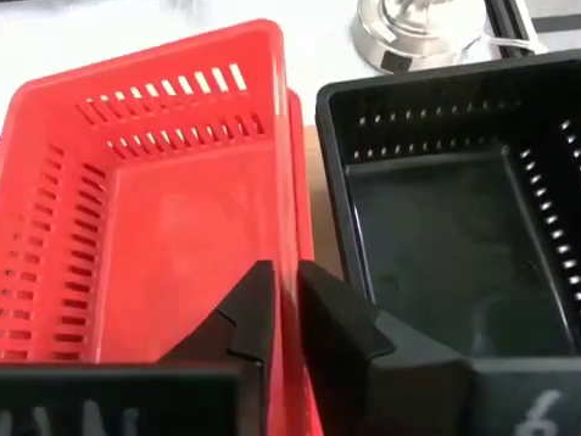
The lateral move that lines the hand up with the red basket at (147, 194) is 0.070 m to the left.
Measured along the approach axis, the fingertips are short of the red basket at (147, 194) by 0.109 m.
